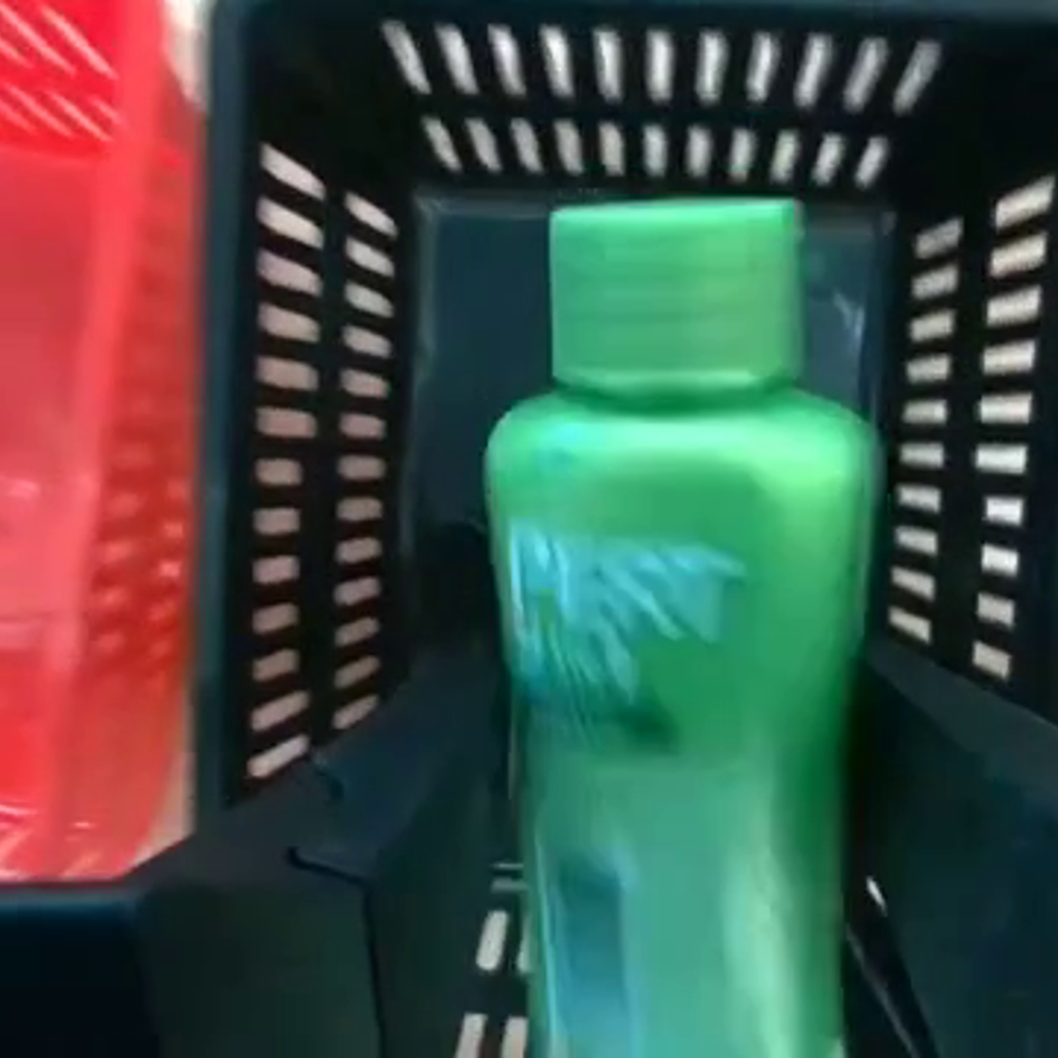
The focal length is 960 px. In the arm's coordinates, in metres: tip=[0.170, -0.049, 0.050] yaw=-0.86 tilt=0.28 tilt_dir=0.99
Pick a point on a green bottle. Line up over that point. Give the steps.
Green bottle: pixel (680, 474)
Where the gripper would land: (693, 686)
Error right in the picture ≈ -0.003 m
Error up in the picture ≈ 0.025 m
Picture right, in the arm's axes = (cos(yaw), sin(yaw)) = (cos(-0.86), sin(-0.86)) = (0.652, -0.758)
Picture up, in the arm's axes = (-sin(yaw), cos(yaw)) = (0.758, 0.652)
Move = error right · picture right + error up · picture up = -0.003 · (0.652, -0.758) + 0.025 · (0.758, 0.652) = (0.017, 0.019) m
Goal = tip + move = (0.170, -0.049) + (0.017, 0.019) = (0.187, -0.030) m
Length of the move = √(0.017² + 0.019²) = 0.025 m
Lined up already (within 0.02 m)? 0.025 ≥ 0.02, so no
